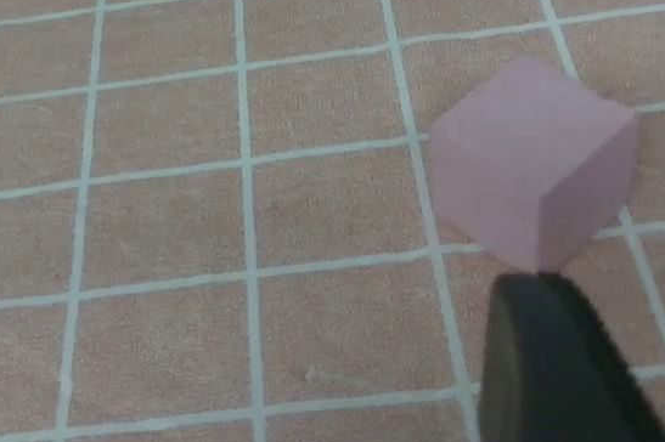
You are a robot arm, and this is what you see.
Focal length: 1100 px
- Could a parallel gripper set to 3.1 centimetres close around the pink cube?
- No.
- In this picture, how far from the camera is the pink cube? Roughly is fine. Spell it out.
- Twenty-six centimetres.
